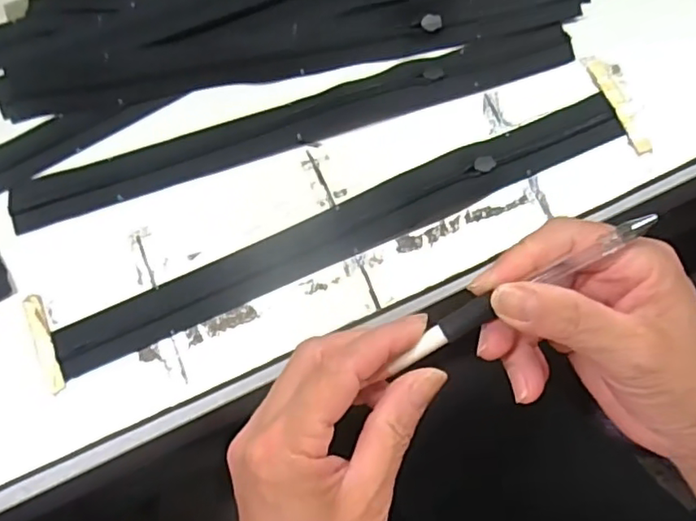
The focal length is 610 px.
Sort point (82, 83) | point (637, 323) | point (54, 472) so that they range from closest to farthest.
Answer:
1. point (637, 323)
2. point (54, 472)
3. point (82, 83)

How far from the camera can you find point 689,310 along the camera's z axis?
254mm

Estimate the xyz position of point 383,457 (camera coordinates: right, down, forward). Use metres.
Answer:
(0.015, 0.081, 0.249)

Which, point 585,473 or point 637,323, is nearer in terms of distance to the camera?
point 637,323

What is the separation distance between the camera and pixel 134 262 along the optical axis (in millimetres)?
353

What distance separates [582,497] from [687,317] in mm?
167

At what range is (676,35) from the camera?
46.8cm

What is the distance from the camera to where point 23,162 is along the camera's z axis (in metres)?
0.373

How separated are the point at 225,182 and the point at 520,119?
0.183 m

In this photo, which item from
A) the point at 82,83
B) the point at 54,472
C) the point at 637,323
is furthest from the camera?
the point at 82,83

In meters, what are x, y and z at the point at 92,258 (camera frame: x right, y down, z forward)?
(-0.151, -0.001, 0.357)

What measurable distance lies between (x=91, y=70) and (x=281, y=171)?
0.438ft

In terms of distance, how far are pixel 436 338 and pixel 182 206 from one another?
0.181 metres

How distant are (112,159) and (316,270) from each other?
0.145 metres

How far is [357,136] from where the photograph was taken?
369 mm

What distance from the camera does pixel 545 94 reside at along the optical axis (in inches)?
14.62

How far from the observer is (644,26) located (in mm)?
482

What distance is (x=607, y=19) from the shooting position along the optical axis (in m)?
0.497

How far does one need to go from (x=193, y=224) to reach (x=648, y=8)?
391 mm

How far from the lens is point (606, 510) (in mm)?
362

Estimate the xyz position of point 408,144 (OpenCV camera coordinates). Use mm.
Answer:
(37, -70, 365)

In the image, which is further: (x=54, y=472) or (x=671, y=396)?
(x=54, y=472)

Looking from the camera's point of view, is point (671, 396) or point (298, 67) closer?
point (671, 396)
